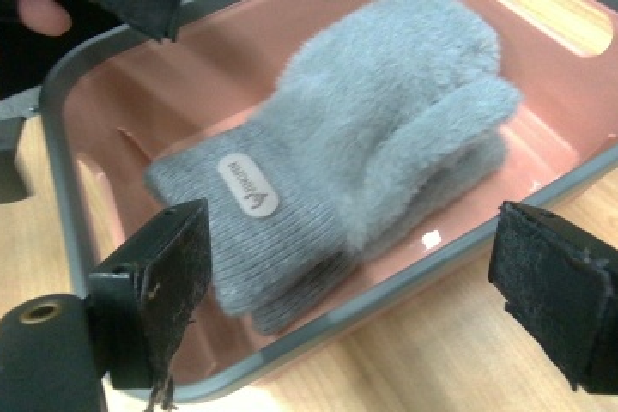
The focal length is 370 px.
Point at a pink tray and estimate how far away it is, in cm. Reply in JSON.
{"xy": [141, 96], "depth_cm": 23.2}
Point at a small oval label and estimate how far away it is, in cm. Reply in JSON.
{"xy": [249, 186], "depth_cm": 16.2}
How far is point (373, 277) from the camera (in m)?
0.208
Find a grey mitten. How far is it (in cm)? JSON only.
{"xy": [309, 177], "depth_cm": 16.7}
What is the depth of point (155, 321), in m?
0.067
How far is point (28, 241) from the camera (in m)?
0.245
